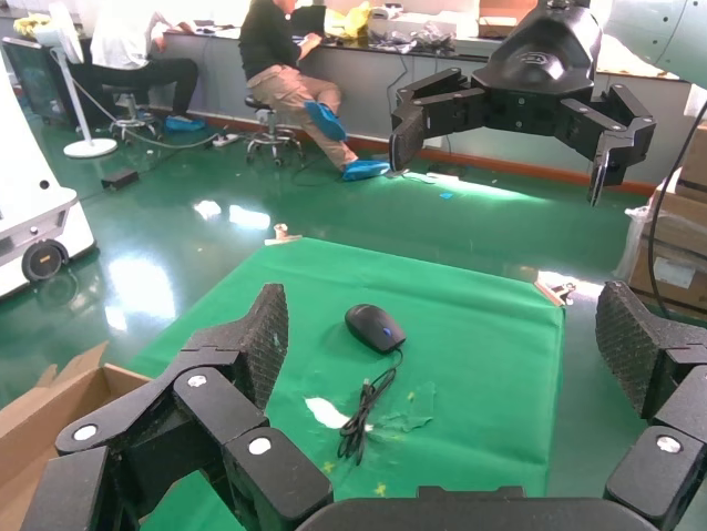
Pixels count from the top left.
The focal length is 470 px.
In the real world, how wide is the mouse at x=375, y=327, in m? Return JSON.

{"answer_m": 0.055}

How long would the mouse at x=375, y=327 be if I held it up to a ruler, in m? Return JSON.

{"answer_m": 0.085}

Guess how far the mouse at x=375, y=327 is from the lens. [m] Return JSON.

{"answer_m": 0.656}

